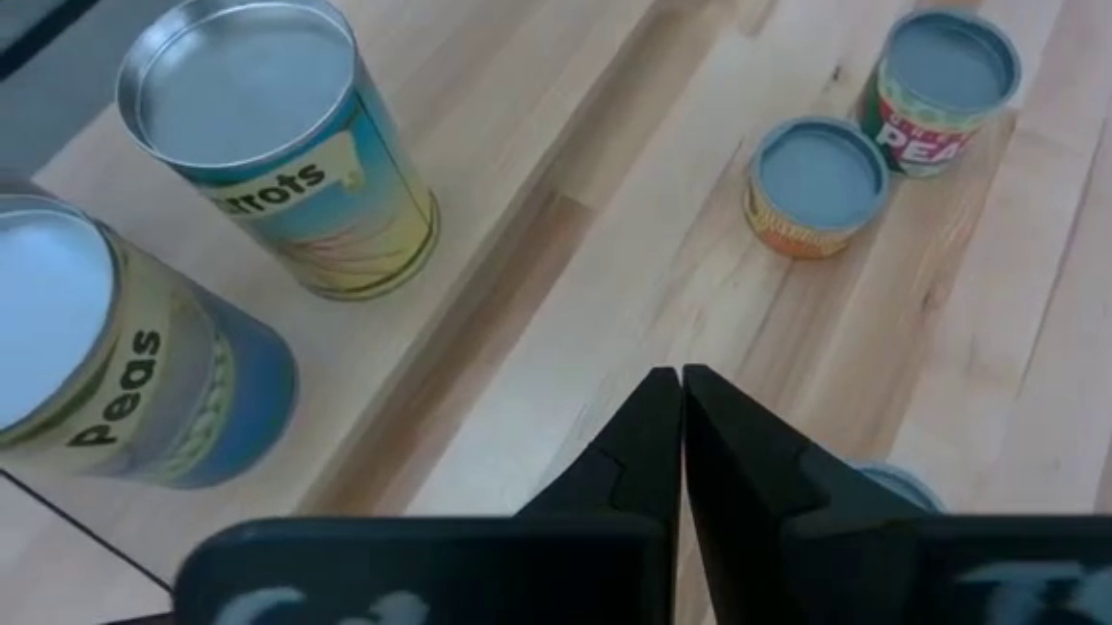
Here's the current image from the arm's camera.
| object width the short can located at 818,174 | 72 mm |
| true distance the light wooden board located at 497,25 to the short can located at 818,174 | 178 mm |
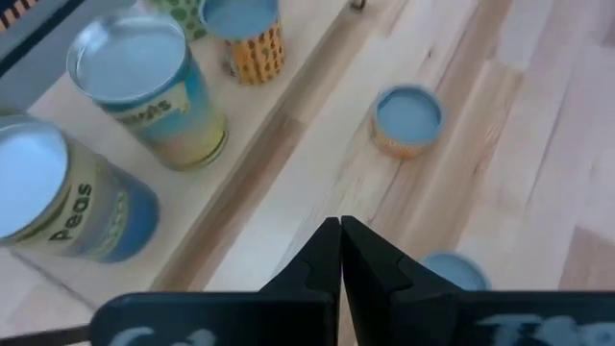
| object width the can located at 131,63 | 61 mm |
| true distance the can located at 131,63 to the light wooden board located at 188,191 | 107 mm |
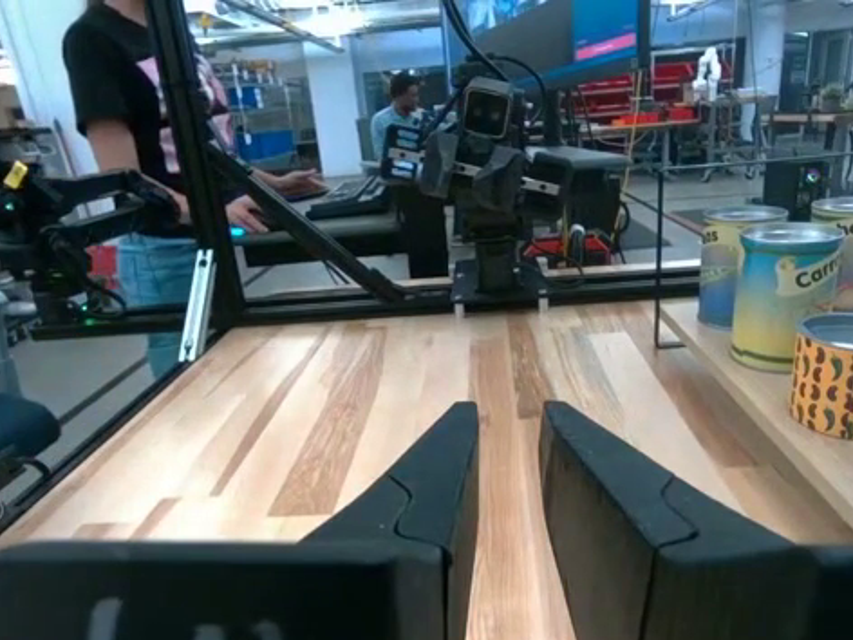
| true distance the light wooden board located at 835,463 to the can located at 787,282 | 142 mm |
